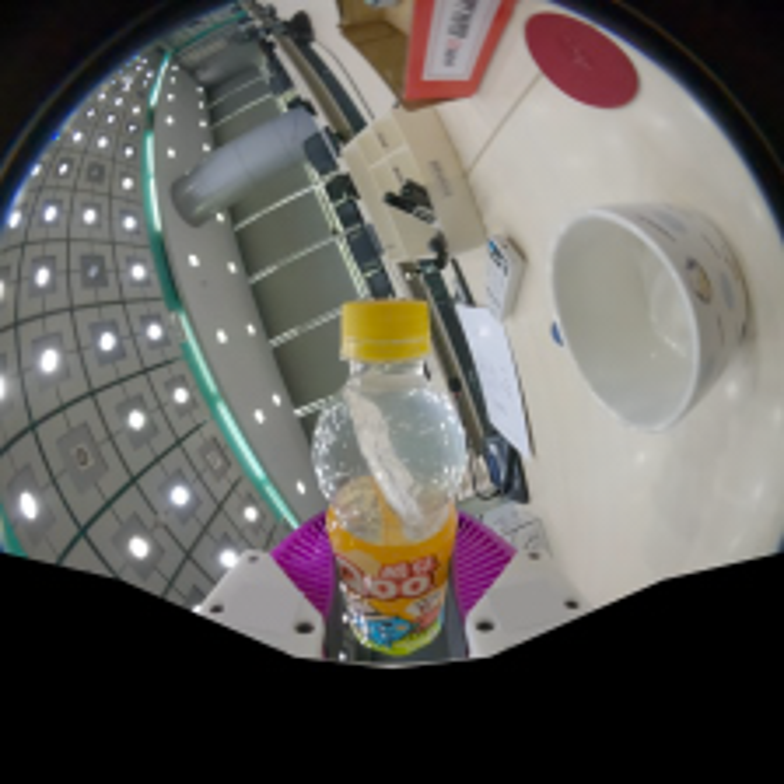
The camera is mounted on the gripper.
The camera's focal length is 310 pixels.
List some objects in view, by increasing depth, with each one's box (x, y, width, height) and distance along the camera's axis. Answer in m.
small white box: [486, 234, 39, 88], 0.290 m
white paper sheet: [455, 304, 77, 154], 0.558 m

